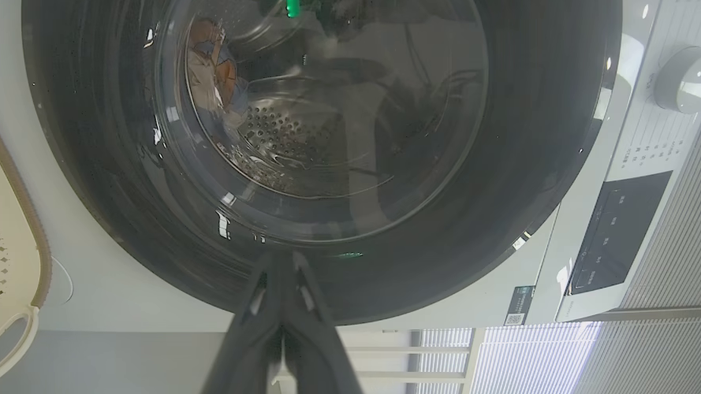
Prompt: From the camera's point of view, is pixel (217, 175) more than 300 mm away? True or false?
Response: true

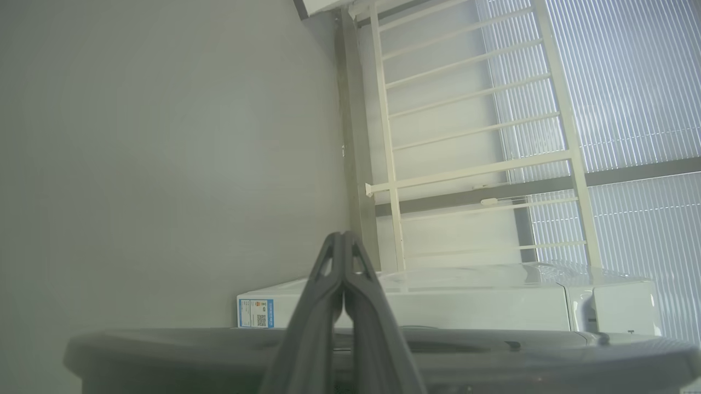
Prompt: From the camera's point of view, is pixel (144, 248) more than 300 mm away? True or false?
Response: true

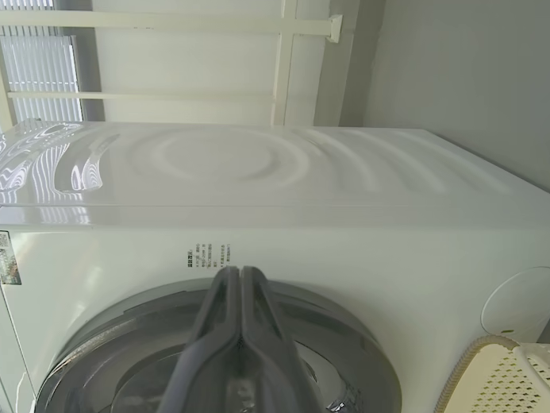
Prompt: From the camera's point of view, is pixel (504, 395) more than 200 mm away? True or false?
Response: true

